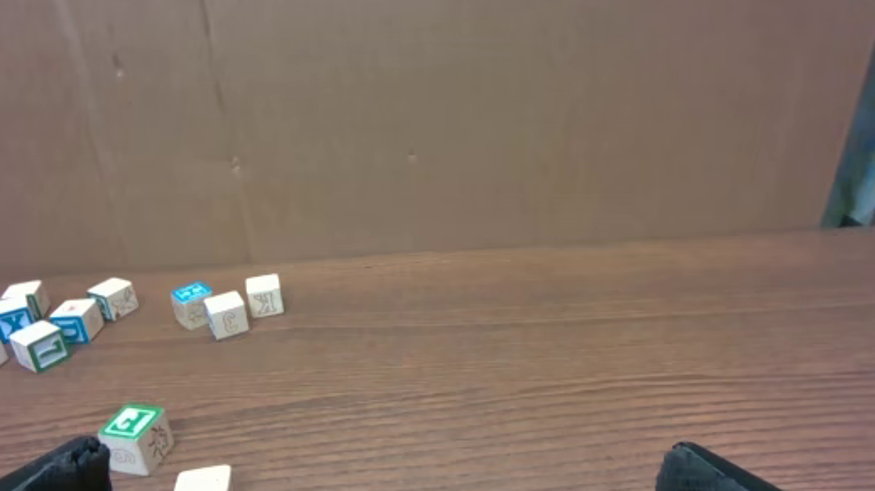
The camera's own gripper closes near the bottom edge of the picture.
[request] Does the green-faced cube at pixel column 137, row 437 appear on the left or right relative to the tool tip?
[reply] Left.
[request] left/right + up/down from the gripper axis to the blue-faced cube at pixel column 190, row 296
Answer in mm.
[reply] Left: 193 millimetres, down: 161 millimetres.
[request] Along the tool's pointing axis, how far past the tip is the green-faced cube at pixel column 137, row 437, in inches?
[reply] Around 7.4 inches.
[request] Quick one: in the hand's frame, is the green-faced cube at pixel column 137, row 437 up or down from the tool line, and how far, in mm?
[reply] Down: 163 millimetres.
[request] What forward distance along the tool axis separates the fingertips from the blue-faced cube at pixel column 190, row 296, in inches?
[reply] Around 14.7 inches.
